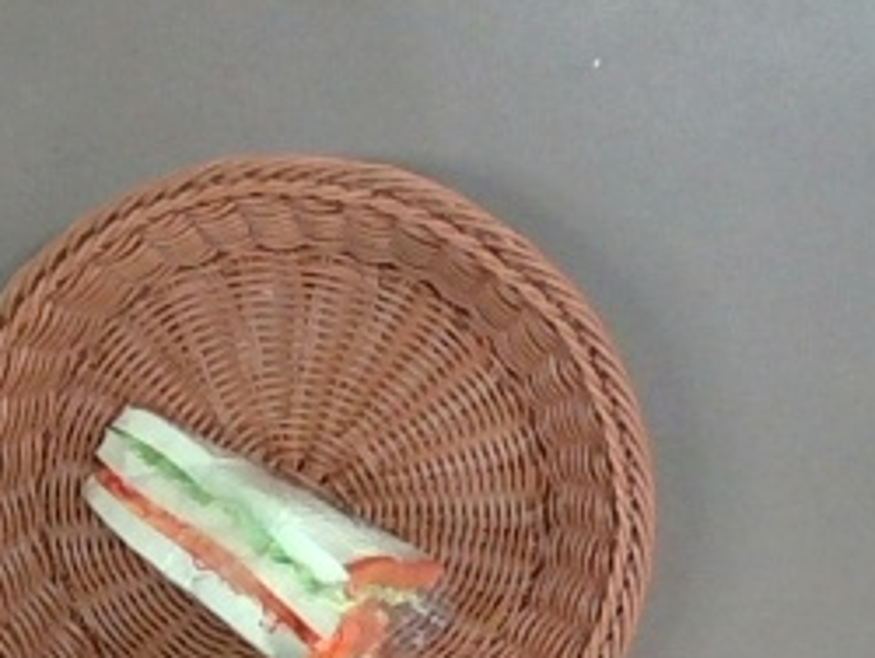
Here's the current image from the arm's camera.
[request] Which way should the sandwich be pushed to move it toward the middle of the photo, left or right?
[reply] right
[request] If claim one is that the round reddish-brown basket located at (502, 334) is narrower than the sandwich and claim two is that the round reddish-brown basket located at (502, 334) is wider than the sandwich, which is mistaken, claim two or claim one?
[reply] claim one
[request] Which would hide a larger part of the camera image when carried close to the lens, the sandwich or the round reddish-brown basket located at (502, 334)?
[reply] the round reddish-brown basket
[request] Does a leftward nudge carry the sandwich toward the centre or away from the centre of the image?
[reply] away from the centre
